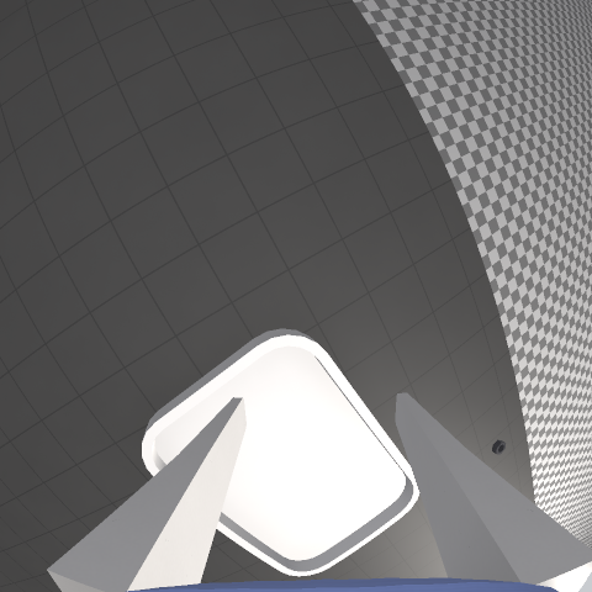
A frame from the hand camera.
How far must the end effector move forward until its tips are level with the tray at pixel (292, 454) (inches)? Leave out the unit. 2.7
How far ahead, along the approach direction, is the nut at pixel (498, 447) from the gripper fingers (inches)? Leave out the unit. 4.9
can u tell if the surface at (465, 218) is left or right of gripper right
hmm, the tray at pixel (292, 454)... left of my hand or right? left
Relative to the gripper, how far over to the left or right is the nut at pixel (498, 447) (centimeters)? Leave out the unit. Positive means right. 17.5
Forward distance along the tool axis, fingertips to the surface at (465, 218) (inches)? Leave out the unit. 4.5
